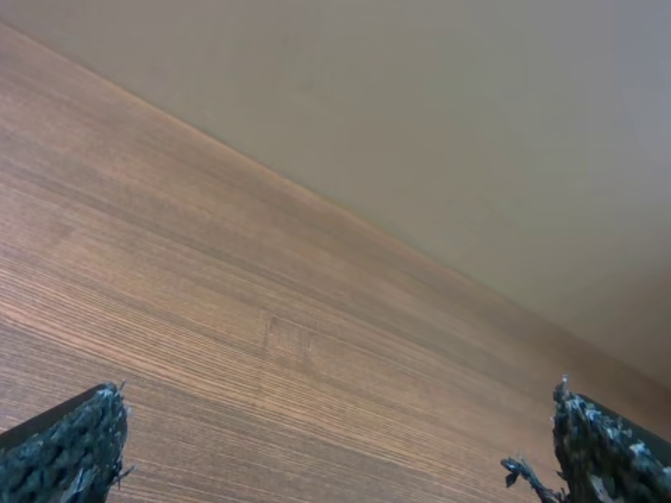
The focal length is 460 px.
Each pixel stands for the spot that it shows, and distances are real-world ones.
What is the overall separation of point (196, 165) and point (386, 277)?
0.836 feet

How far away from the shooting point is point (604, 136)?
603mm

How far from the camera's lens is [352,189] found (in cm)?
63.5

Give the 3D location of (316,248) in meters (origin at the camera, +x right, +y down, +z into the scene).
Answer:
(-0.021, -0.004, 0.514)

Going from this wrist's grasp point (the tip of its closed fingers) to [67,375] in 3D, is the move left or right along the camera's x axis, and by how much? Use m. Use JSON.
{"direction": "left", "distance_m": 0.147}

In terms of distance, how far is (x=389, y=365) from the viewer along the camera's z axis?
1.380 ft

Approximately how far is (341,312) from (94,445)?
36.4cm

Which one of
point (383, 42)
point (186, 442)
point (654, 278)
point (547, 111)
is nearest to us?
point (186, 442)

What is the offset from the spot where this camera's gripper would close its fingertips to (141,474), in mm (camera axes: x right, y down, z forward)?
(-100, 79, 136)

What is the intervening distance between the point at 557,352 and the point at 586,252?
0.167m

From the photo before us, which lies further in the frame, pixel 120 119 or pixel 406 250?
pixel 406 250

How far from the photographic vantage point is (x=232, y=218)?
1.524 feet

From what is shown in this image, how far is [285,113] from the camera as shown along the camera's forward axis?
57.7 centimetres

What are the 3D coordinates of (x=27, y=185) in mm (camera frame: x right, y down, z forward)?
(-229, -49, 341)

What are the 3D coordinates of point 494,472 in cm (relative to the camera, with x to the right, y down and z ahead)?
(13.8, 19.3, 38.7)

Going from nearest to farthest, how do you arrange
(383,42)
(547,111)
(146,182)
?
1. (146,182)
2. (383,42)
3. (547,111)

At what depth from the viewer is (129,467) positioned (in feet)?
0.757

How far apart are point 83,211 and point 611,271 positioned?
752 millimetres

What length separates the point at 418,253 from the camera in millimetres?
673

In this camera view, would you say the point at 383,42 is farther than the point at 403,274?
No

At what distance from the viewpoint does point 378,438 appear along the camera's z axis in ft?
1.123

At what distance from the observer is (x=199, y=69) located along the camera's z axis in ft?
1.789

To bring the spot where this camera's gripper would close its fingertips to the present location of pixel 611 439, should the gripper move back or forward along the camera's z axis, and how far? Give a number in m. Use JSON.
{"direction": "back", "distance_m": 0.019}

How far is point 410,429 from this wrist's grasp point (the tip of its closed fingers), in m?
0.302

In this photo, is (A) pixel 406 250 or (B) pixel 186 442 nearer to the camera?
(B) pixel 186 442

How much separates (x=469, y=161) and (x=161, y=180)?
0.397 meters

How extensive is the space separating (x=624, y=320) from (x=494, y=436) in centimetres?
51.7
